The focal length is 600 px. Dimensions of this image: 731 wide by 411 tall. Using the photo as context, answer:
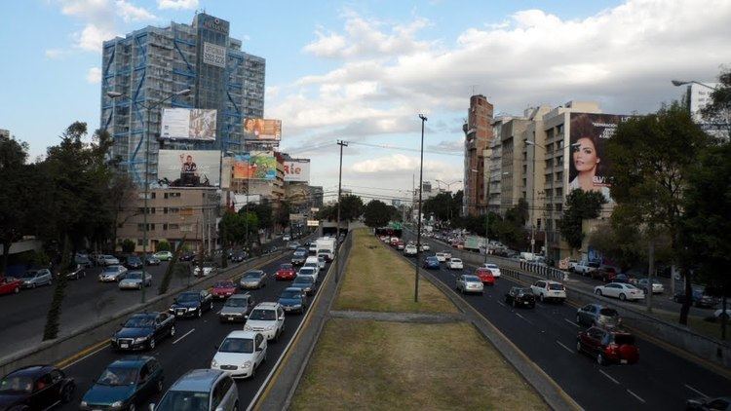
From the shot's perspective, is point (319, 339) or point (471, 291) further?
point (471, 291)

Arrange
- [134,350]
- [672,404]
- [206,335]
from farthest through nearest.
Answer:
[206,335], [134,350], [672,404]

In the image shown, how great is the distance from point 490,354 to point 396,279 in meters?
28.8

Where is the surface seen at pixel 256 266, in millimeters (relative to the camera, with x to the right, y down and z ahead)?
(-12114, 6790, 67312)

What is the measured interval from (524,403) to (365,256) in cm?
6143

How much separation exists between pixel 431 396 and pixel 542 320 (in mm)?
19424

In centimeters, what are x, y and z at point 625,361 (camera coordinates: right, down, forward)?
(1029, 620, 2392)

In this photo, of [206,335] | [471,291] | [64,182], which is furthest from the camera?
[64,182]

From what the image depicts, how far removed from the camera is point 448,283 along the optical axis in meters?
53.8

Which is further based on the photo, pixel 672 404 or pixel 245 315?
pixel 245 315

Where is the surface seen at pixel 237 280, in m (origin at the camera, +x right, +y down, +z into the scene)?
(-11.40, 6.72, 53.69)

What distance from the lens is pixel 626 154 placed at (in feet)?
112

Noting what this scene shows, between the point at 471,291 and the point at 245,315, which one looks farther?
the point at 471,291

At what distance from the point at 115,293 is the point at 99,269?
23.5 meters

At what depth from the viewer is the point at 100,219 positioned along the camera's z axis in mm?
67375

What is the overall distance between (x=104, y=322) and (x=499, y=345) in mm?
17257

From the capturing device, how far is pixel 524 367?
22062 mm

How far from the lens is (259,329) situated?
2553cm

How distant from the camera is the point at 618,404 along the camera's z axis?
1825cm

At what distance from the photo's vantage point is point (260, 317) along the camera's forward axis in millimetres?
26922

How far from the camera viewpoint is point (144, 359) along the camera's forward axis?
689 inches

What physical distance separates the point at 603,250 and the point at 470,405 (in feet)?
181

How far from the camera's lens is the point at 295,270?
6247 cm
